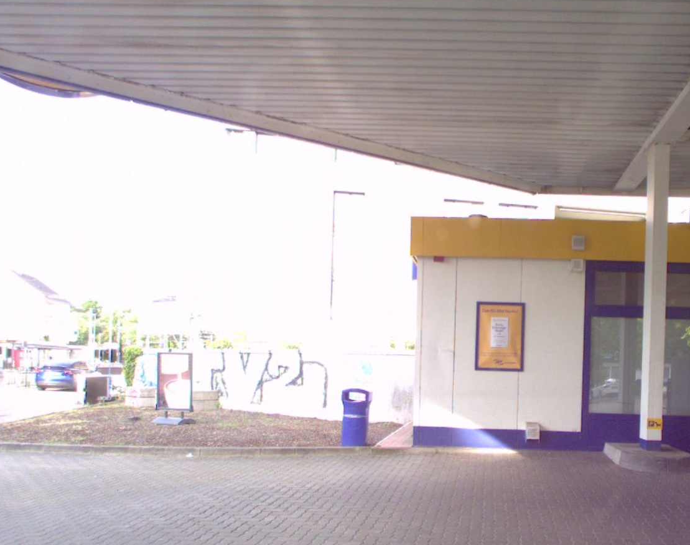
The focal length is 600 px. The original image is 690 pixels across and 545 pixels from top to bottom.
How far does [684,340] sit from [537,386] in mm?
2380

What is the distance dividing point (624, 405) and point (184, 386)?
30.3 feet

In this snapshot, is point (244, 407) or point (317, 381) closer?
point (317, 381)

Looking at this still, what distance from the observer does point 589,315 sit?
8.77 m

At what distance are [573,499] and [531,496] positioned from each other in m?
0.47

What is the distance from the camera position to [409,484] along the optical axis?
268 inches

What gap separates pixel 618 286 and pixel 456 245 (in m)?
2.59

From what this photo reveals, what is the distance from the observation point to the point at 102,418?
598 inches

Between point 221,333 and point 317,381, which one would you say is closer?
point 317,381

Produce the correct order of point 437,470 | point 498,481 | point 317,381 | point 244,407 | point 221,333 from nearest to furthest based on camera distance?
point 498,481 < point 437,470 < point 317,381 < point 244,407 < point 221,333

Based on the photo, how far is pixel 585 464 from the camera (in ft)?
24.5

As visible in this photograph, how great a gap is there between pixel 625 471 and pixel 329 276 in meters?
34.4

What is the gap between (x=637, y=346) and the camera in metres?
8.59

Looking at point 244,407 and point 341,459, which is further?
point 244,407

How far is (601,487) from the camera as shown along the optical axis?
6.28 metres

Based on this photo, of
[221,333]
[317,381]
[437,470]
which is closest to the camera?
[437,470]

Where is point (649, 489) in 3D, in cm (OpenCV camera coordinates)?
(340, 235, 599)

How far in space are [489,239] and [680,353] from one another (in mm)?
3433

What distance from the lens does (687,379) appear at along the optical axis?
27.5ft

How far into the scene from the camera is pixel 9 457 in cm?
1083

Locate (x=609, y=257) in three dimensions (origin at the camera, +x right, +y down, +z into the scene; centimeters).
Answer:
(403, -28, 876)

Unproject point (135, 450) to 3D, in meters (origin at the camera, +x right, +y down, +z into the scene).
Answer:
(-3.31, 2.89, 10.35)

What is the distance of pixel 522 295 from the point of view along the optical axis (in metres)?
9.07
